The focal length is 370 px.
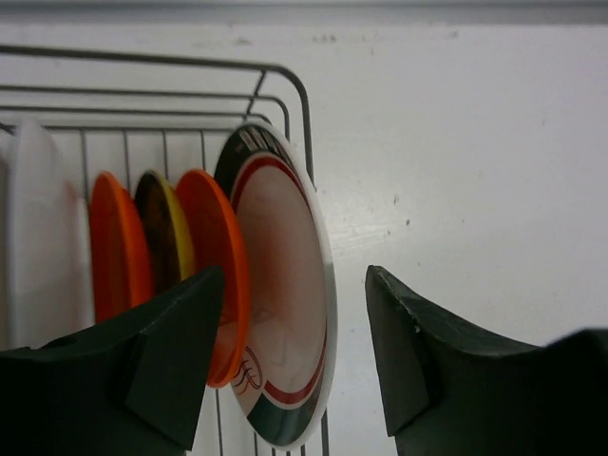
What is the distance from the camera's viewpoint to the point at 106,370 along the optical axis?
6.5cm

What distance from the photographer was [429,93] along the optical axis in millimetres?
391

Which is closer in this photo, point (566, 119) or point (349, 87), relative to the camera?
point (349, 87)

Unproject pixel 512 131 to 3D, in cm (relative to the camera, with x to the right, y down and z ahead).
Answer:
(23.7, -11.7, 42.3)

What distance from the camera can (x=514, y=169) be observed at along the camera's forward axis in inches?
16.73

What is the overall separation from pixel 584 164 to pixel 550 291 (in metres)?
0.163

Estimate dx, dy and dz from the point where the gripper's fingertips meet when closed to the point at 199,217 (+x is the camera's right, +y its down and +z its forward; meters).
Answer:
(-0.062, -0.027, 0.086)

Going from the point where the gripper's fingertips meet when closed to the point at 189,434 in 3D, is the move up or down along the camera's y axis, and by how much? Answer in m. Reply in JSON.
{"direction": "down", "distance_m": 0.044}

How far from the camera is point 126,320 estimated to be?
0.090 meters

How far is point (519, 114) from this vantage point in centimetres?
42.5

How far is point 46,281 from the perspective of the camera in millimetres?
145

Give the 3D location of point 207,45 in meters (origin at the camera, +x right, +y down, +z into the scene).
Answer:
(-0.088, -0.166, 0.325)

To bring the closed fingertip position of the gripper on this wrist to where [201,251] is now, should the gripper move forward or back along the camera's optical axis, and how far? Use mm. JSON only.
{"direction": "forward", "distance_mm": 79}

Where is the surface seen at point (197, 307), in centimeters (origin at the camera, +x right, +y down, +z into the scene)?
(-3.4, 2.3, 11.5)

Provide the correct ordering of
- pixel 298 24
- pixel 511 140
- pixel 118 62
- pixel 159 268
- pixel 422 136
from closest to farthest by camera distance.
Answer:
pixel 159 268 < pixel 118 62 < pixel 298 24 < pixel 422 136 < pixel 511 140

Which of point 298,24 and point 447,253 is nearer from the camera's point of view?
point 298,24

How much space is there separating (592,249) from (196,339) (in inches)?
20.75

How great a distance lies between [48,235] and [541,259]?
483 mm

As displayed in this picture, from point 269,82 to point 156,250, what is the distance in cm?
20.0

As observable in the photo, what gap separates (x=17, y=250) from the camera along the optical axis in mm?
130

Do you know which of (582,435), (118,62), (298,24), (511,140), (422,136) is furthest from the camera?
(511,140)

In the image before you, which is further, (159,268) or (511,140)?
(511,140)

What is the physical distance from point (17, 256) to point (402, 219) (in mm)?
326

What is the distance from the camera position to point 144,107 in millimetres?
311

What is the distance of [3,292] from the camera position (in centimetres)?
12.8

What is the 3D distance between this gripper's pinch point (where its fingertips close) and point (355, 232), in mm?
228

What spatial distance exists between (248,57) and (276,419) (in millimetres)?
297
